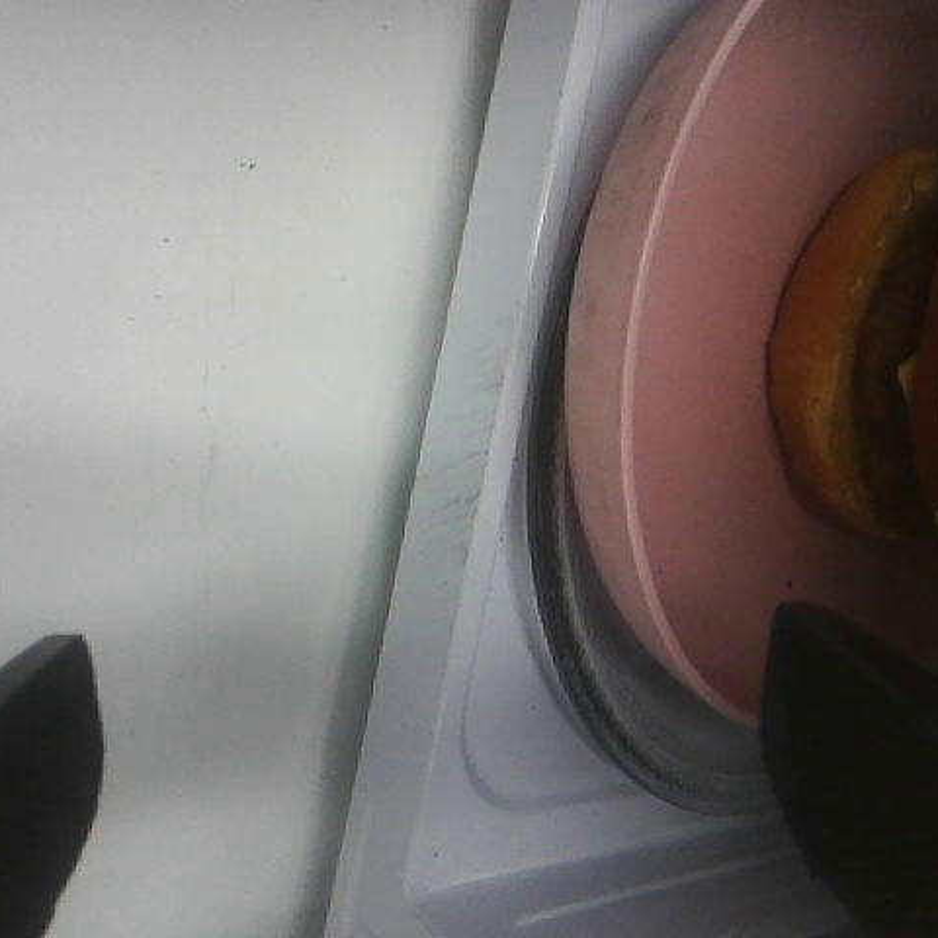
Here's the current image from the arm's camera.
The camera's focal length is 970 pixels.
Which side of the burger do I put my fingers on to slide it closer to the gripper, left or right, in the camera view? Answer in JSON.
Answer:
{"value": "right"}
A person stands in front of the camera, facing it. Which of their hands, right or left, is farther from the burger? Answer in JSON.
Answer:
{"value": "right"}
